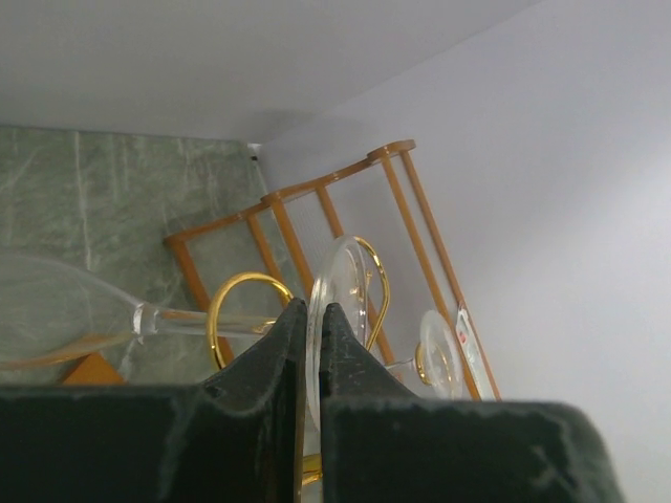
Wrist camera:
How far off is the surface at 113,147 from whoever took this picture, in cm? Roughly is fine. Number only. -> 56
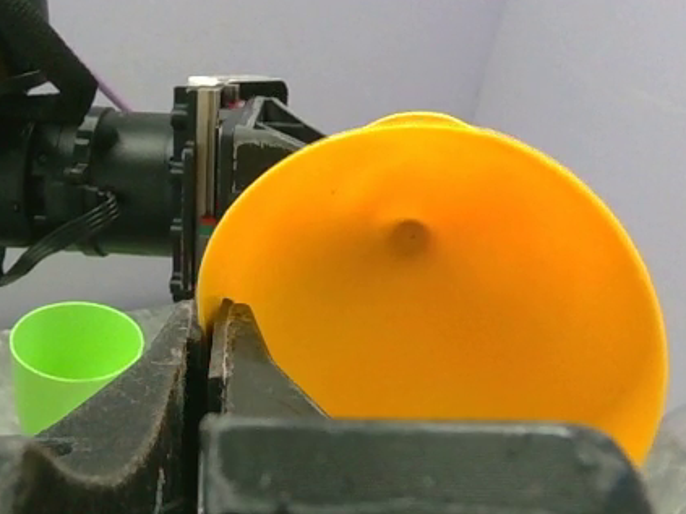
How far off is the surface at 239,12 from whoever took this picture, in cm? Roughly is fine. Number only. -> 68
